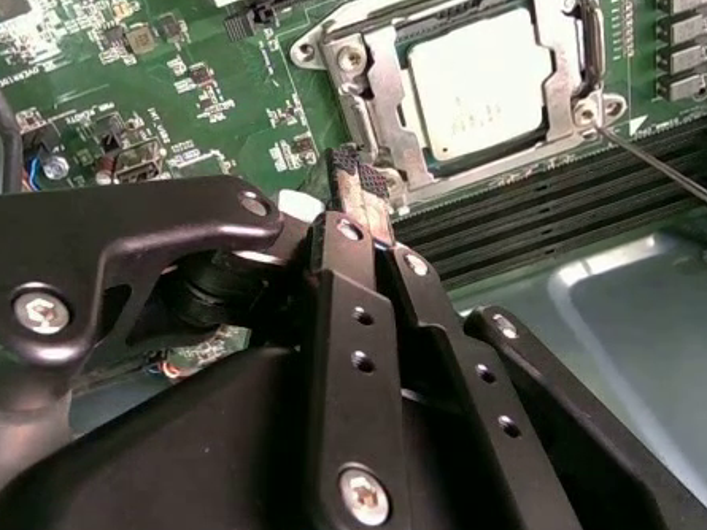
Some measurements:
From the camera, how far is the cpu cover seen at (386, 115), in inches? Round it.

It's about 8 in away.

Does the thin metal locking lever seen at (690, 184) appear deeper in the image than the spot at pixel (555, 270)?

no

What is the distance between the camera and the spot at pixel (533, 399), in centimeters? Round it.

Close to 11 cm.

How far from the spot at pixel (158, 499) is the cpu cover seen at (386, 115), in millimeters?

approx 153 mm

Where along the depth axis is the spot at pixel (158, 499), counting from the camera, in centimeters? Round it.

The camera is 7 cm from the spot at pixel (158, 499).

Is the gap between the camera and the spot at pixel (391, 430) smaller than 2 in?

no

